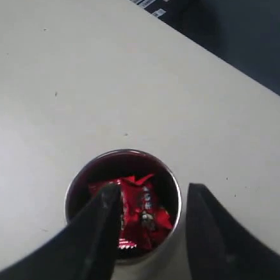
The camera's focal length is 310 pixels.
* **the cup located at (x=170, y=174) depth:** 18.7 cm
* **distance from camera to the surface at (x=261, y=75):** 71.9 cm
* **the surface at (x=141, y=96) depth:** 31.1 cm
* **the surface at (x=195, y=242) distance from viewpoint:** 10.2 cm
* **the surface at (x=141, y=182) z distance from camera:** 19.1 cm
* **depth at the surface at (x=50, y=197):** 26.3 cm
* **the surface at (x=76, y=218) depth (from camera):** 9.1 cm
